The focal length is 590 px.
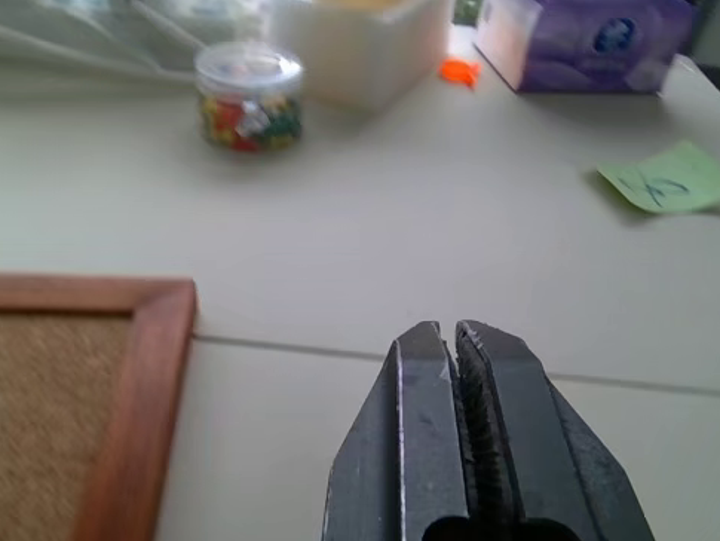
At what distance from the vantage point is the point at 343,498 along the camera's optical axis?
6.1cm

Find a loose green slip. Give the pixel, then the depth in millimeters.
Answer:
(670, 179), 352 millimeters

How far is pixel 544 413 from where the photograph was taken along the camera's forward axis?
0.222 feet

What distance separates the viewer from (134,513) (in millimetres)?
151

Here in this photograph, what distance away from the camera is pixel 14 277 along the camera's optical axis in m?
0.208

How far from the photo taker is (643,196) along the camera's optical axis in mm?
330

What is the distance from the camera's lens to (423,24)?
38.7 cm

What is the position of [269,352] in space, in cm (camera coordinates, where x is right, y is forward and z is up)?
(-3.3, 20.8, -3.0)

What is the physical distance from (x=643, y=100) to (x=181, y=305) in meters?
0.403

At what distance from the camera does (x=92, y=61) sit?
0.361 metres

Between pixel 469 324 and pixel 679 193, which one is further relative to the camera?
pixel 679 193

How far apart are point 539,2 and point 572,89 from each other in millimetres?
70

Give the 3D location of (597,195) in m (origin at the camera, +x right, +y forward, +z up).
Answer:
(0.134, 0.332, 0.042)

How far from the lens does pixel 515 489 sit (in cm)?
5.9

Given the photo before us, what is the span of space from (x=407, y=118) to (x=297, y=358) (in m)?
0.223

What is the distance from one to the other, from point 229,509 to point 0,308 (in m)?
0.109

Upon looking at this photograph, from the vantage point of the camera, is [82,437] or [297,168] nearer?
[82,437]

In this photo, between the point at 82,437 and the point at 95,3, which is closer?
the point at 82,437
